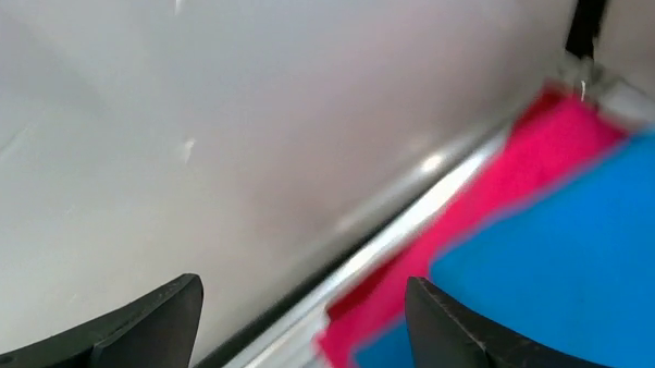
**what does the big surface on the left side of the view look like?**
smooth, shiny and pale grey

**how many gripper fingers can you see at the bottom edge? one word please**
two

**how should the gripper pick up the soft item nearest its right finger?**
pinch a fold or edge gently

**Check: the bright pink-magenta fabric t-shirt at <498, 189> lies to the left of the end effector?**
no

